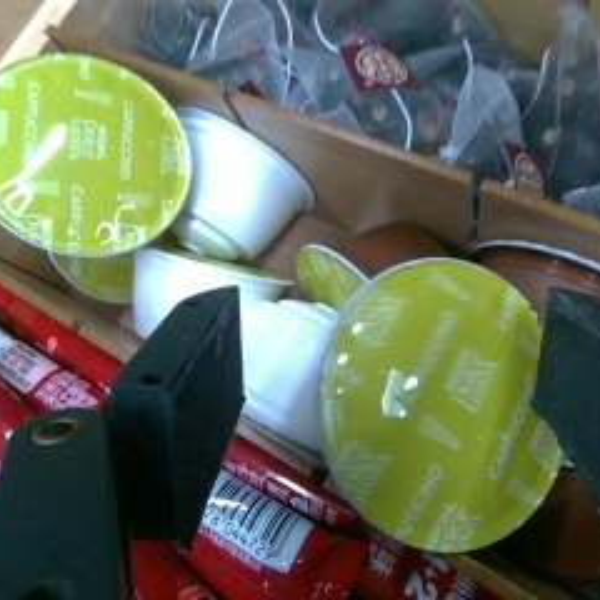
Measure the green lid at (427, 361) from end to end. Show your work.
Real span ≈ 5.3 cm
Opposite edges: (410, 260), (460, 550)
Span in pixels = √((460 - 410)² + (550 - 260)²) = 294 px
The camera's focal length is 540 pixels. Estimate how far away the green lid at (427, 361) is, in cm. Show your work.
Depth = focal length × real span / span in pixels = 540 × 5.3 / 294 = 9.7 cm
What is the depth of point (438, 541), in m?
0.094
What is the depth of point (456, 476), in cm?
9.7
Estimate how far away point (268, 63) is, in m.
0.157
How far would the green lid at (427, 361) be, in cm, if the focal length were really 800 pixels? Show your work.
Depth = focal length × real span / span in pixels = 800 × 5.3 / 294 = 14.4 cm
